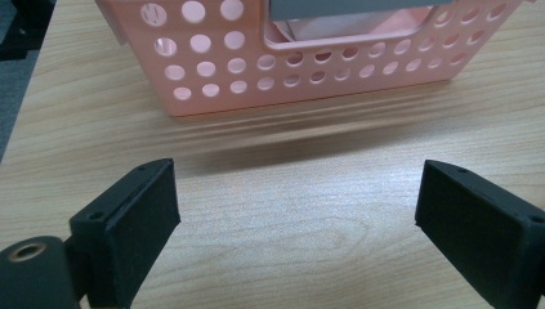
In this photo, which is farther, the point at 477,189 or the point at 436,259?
the point at 436,259

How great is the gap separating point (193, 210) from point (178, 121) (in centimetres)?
5.8

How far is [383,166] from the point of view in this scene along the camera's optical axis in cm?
15.7

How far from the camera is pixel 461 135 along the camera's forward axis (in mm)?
169

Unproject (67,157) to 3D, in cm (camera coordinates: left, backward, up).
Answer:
(11.4, -15.5, -0.2)

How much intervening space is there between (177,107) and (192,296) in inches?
3.88

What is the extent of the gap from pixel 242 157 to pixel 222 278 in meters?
0.06

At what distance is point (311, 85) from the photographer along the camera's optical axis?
165 mm

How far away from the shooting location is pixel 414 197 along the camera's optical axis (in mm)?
148

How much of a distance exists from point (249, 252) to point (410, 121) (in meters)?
0.12

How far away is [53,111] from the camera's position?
171 mm

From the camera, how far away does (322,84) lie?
16.6cm

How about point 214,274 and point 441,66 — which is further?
point 441,66

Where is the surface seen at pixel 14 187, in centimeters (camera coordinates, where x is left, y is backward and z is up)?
(13.5, -14.6, -1.7)

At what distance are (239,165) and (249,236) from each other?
4.0cm

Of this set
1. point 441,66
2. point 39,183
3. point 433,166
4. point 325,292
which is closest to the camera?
point 433,166

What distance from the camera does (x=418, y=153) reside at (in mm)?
162

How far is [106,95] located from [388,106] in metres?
0.18

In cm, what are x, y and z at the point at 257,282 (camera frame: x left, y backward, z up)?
(0.7, -12.6, -5.8)

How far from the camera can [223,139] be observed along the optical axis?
164 millimetres

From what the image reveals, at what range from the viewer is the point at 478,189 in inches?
2.80

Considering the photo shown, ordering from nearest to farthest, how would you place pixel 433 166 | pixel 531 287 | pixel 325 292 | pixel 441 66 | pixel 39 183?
pixel 531 287, pixel 433 166, pixel 325 292, pixel 39 183, pixel 441 66
